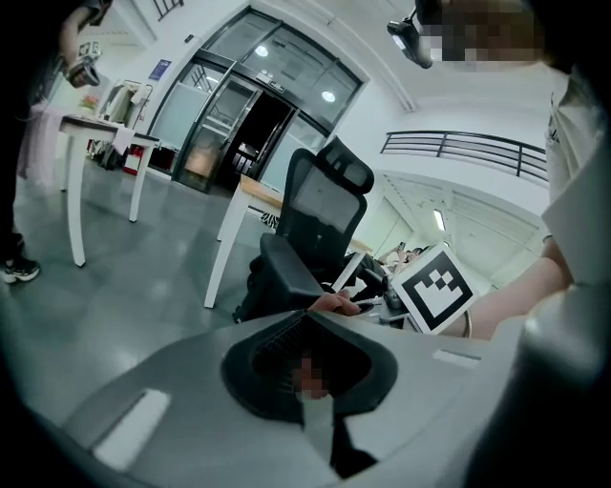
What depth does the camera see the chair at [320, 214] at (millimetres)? Close to 649 millimetres.
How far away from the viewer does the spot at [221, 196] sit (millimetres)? Estimated at 2765 millimetres.
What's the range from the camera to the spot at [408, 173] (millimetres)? The spot at [408, 173] sits about 2346 millimetres away.
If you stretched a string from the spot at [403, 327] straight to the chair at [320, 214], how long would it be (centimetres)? Estimated: 58.2 centimetres.
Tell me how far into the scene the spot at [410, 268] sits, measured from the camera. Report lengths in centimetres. The depth is 11.1 centimetres.
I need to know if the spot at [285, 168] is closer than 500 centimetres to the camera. yes
